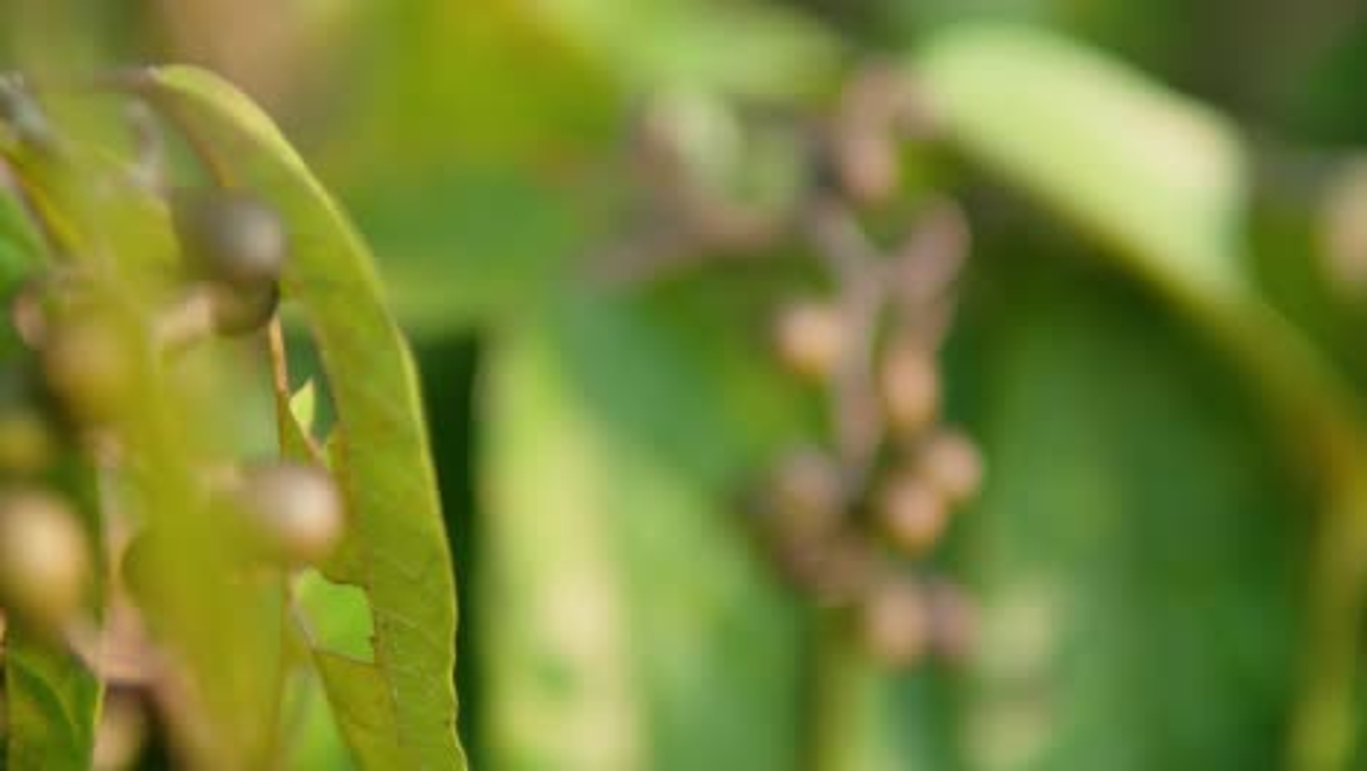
The berry cluster at x=842, y=351 — how long is it? (Unit: millimetres) Roughly is fine. Reply in plain English.
36 mm.

Which of these two is further from the camera: the small brown berry at x=293, y=512, the tan berry at x=909, y=389? Reply in plain English.
I think the tan berry.

How far does the camera sit from the blurred leaf at x=1099, y=150? (Unit: millimetres) Roughly is fine. Reply in plain English.
It's roughly 266 mm from the lens.

What's the straight distance from the tan berry at x=909, y=389 over to the berry cluster at x=842, y=351? (Unit: millimetres) Roughly is fine. Reply in plain English.
approx 6 mm

What's the range from the camera to the berry cluster at x=842, y=351? (Unit: millimetres) Roughly is fine. Reply in plain English.
Depth: 246 mm.

